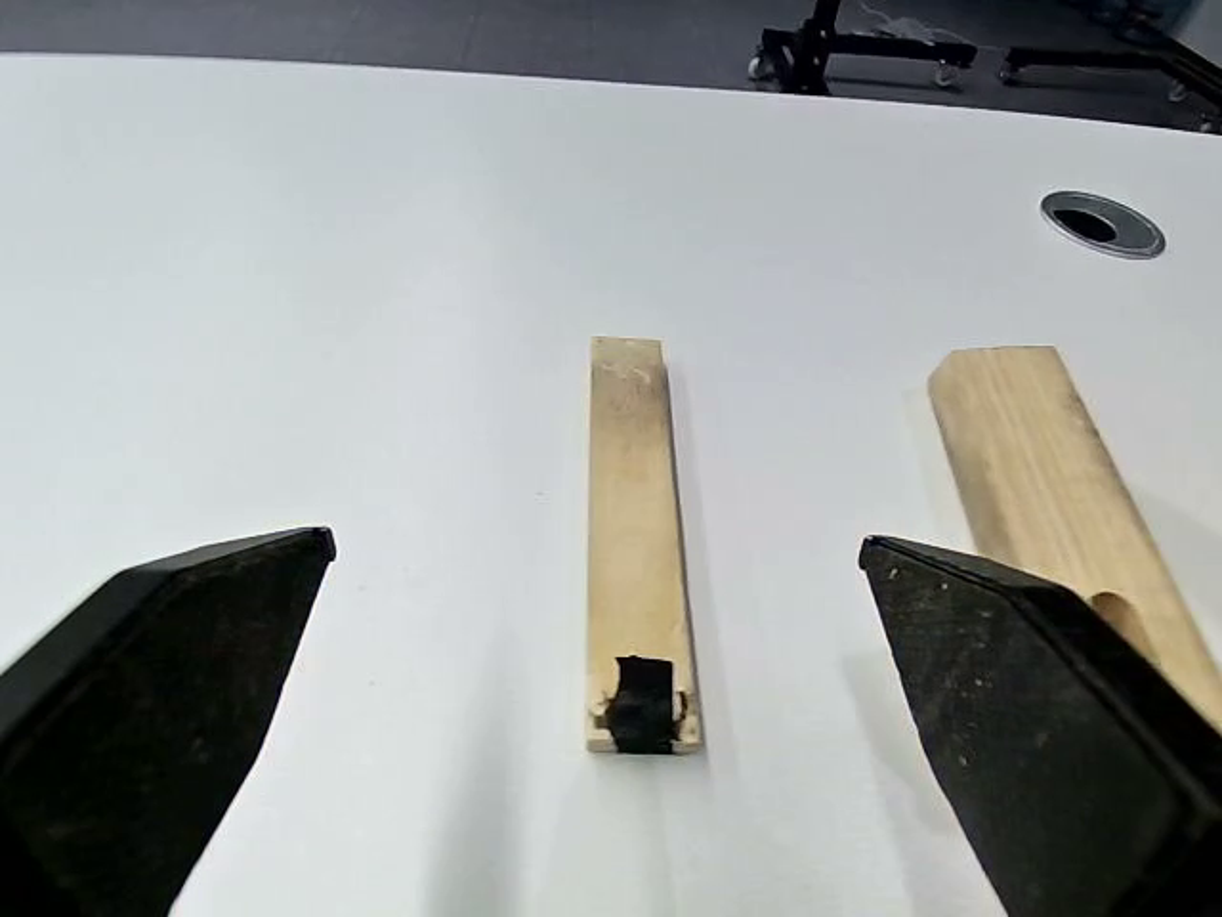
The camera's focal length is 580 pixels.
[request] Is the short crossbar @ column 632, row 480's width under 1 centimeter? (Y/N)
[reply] N
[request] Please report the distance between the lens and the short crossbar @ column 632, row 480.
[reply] Approximately 16.8 centimeters
